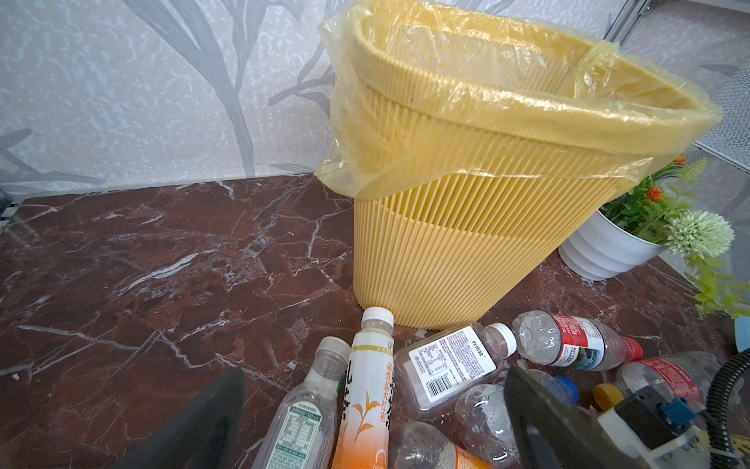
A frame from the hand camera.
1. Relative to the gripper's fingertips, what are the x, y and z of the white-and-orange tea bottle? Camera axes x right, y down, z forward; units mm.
[-5, 94, 166]
